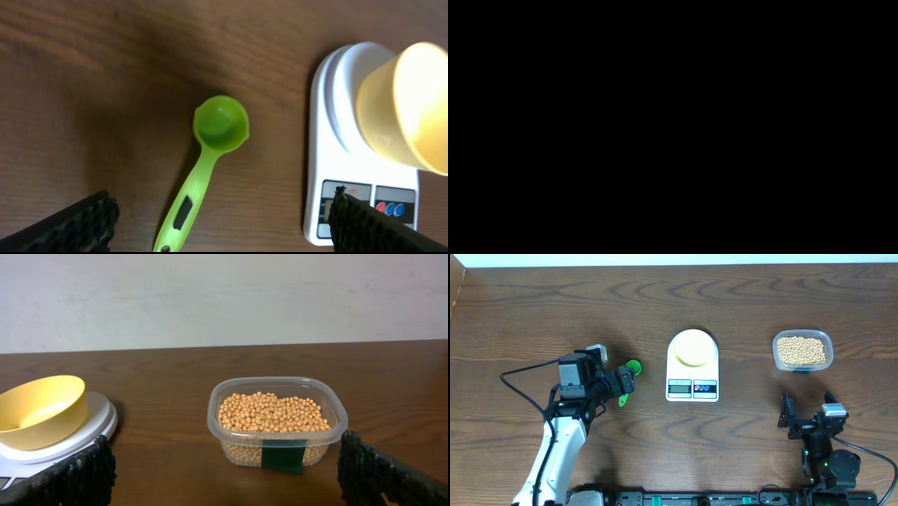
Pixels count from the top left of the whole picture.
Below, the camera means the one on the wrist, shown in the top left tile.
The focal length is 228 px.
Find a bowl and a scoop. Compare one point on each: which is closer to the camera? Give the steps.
Bowl: pixel (413, 105), depth: about 24.9 cm
Scoop: pixel (221, 126), depth: about 19.9 cm
Compare the depths: 19.9 < 24.9
Answer: scoop
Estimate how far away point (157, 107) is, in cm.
19.1
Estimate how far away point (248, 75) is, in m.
0.230
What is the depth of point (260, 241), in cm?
20.4
